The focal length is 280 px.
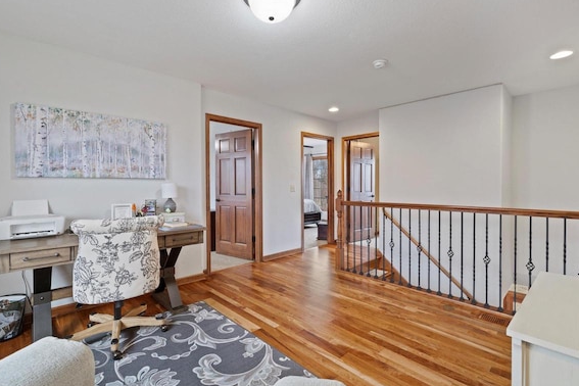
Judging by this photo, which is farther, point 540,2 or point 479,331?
point 479,331

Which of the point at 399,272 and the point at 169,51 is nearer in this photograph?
the point at 169,51

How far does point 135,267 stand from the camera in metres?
2.10

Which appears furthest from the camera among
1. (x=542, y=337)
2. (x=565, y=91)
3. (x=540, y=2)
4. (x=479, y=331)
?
(x=565, y=91)

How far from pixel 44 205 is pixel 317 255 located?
3692 millimetres

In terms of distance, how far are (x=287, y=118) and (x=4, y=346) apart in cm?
414

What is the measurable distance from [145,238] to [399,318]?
226cm

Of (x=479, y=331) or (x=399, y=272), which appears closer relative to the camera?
(x=479, y=331)

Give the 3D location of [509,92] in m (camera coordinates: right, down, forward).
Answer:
(2.96, -1.36, 3.82)

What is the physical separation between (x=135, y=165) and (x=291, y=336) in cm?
232

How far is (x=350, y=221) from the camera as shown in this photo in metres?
5.58

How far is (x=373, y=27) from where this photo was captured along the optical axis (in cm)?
223

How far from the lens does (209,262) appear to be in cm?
372

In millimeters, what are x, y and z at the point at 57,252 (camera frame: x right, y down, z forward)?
(-1723, 442, 2087)

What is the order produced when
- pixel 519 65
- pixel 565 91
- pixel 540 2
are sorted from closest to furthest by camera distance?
pixel 540 2 → pixel 519 65 → pixel 565 91

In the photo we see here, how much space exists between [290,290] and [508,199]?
324 cm

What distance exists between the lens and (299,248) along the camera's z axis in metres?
5.06

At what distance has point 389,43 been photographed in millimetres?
2498

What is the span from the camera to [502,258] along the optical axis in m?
3.82

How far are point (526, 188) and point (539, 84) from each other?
1.38m

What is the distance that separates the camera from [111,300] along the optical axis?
6.69 ft

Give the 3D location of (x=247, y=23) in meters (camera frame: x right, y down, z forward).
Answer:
(-0.33, -1.33, 2.19)

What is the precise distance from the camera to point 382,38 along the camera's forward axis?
2.41 m
